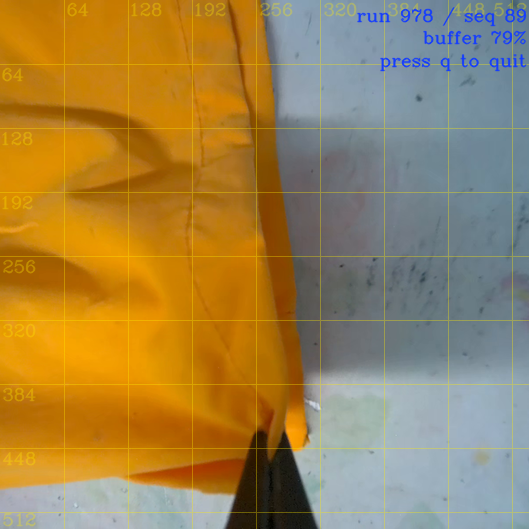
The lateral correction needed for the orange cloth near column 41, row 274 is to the left.
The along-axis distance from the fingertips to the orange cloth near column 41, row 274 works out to 5.0 cm.
